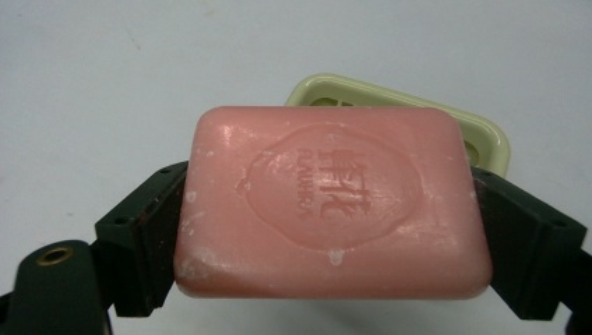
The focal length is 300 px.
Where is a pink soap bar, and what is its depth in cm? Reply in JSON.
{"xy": [330, 212], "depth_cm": 7.0}
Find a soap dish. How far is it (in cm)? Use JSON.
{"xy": [326, 90], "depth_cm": 18.9}
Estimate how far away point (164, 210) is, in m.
0.073
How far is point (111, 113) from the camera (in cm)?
23.6
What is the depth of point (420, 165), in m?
0.075
